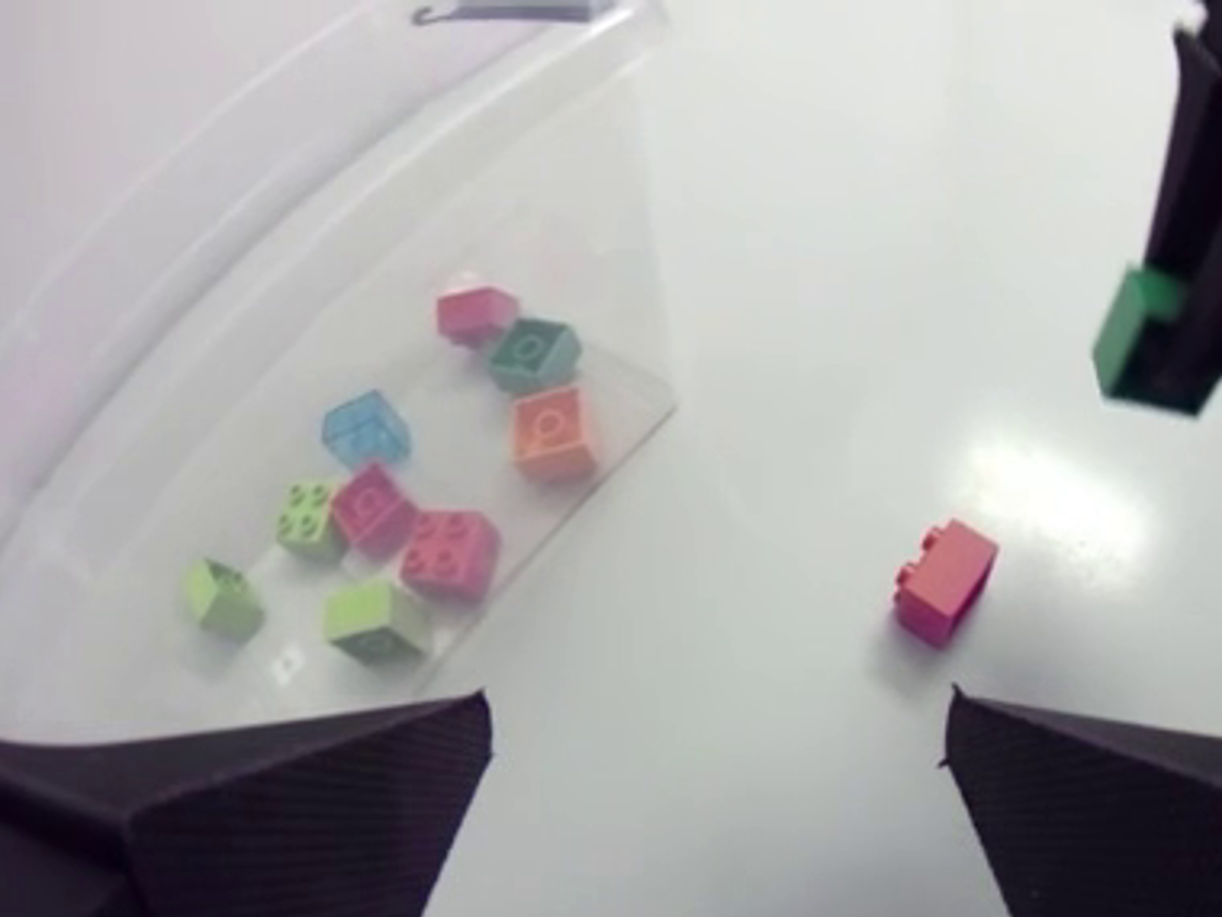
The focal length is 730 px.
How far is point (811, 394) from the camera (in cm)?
30.6
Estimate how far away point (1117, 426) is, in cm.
27.3
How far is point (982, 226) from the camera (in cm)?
34.0
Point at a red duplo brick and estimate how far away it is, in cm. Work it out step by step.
Pixel: (943, 580)
Endpoints: (908, 631), (974, 528)
Size in the image = √((974 - 908)² + (631 - 528)²) = 122 px
Real size ≈ 4.1 cm
Distance from the camera = focal length × real size / size in the image = 730 × 4.1 / 122 = 24.5 cm
